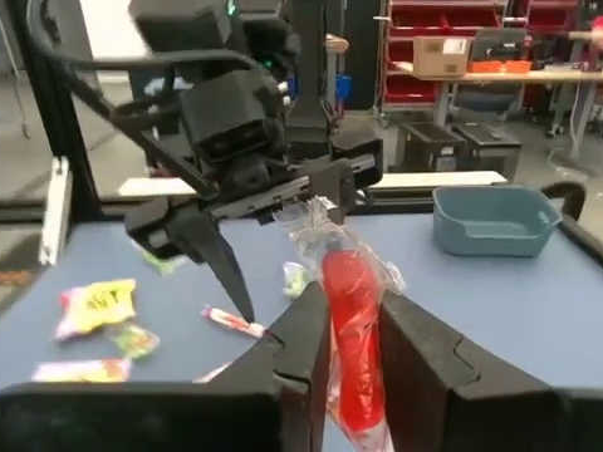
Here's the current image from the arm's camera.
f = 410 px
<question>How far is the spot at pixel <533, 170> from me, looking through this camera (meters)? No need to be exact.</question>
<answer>Estimated at 3.2 m.</answer>
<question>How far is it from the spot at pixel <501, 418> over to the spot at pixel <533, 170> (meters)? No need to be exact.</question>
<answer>approx 3.6 m</answer>
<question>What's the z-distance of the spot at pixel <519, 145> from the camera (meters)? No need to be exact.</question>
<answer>Somewhere near 2.1 m.</answer>
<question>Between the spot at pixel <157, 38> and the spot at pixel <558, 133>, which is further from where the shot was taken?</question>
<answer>The farther one is the spot at pixel <558, 133>.</answer>
